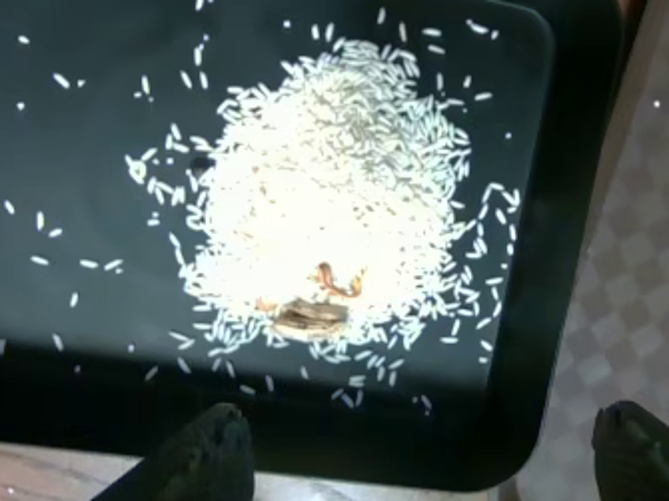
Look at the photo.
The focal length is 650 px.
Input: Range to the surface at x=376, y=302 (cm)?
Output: About 25.3 centimetres.
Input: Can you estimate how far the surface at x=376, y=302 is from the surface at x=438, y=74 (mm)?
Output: My estimate is 90 millimetres.
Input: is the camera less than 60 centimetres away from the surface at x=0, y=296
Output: yes
